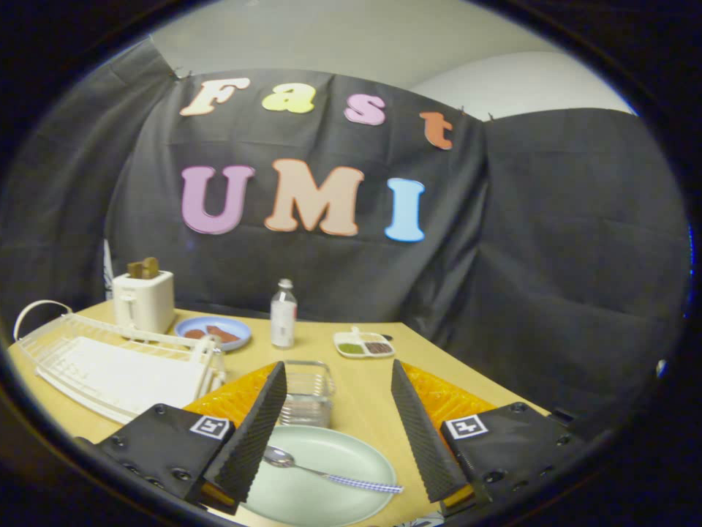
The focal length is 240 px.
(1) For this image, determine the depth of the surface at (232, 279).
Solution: approximately 86.7 cm
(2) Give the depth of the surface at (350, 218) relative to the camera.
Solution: approximately 96.9 cm
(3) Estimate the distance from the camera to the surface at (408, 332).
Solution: approximately 82.0 cm
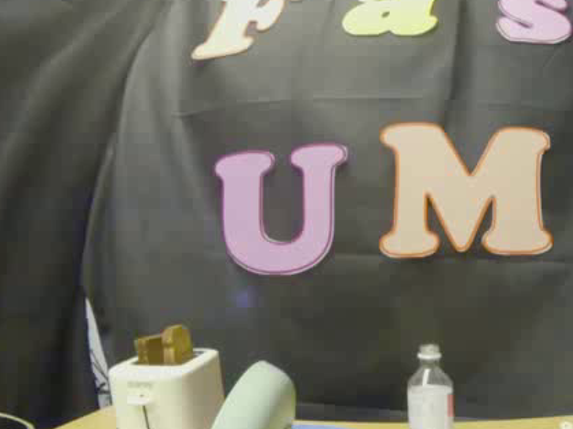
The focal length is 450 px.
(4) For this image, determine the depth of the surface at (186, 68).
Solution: approximately 112.0 cm
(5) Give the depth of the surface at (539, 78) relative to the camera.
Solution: approximately 91.8 cm
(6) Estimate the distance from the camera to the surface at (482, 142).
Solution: approximately 91.6 cm
